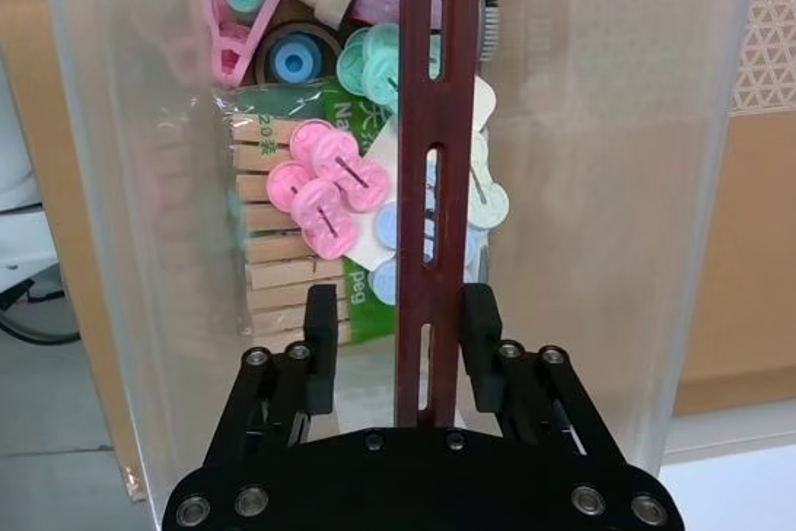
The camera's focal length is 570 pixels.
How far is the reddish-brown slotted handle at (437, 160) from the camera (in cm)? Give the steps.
Physical size ≈ 1.9 cm
Edge pixels: (399, 160), (468, 161)
Apparent size = sqrt((468 - 399)^2 + (161 - 160)^2) = 69 px
Depth = focal length * physical size / apparent size = 570 * 1.9 / 69 = 15.7 cm
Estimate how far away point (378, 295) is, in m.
0.307
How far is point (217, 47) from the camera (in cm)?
26.5
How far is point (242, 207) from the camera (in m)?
0.284
